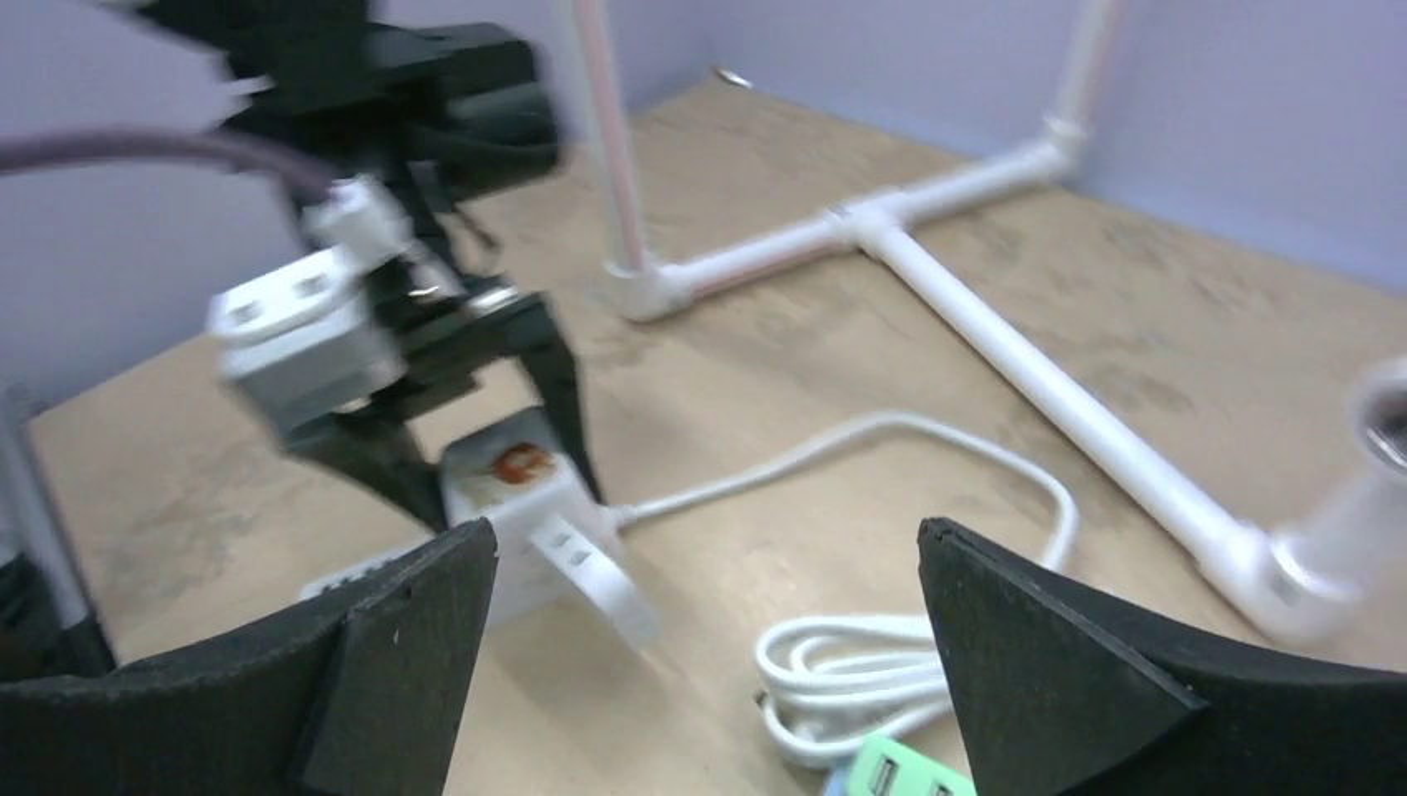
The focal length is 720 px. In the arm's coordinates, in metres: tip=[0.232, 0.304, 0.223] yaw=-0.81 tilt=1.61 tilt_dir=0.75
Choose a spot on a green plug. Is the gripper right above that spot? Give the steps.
Green plug: at (886, 763)
Going straight down, the gripper lands: below the image
Gap right in the image ≈ 0.042 m
Gap up in the image ≈ 0.000 m
Image right, in the arm's axes = (cos(yaw), sin(yaw)) = (cos(-0.81), sin(-0.81)) = (0.689, -0.724)
Image up, in the arm's axes = (-sin(yaw), cos(yaw)) = (0.724, 0.689)
Move = gap right × image right + gap up × image up = 0.042 × (0.689, -0.724) + 0.000 × (0.724, 0.689) = (0.029, -0.030) m
New position = tip + move = (0.232, 0.304) + (0.029, -0.030) = (0.261, 0.274) m
Length of the move = √(0.029² + (-0.030)²) = 0.042 m
Lined up (within 0.02 m)? 0.042 ≥ 0.02, so no
